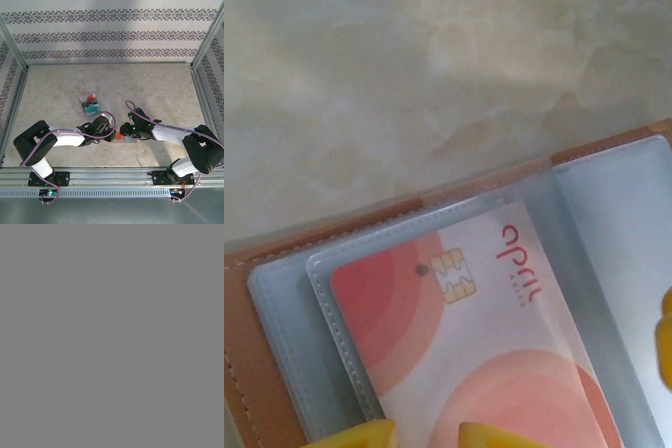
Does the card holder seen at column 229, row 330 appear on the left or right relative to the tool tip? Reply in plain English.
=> To center on the card holder seen at column 229, row 330, the arm must translate left.
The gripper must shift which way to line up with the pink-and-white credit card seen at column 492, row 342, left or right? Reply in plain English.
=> The pink-and-white credit card seen at column 492, row 342 is positioned to the gripper's right.
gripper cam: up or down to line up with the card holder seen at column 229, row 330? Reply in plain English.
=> To point straight at the card holder seen at column 229, row 330, the robot's hand shifts in its camera picture up.
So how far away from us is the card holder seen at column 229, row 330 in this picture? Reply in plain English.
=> The picture puts the card holder seen at column 229, row 330 at a depth of 9.6 cm.
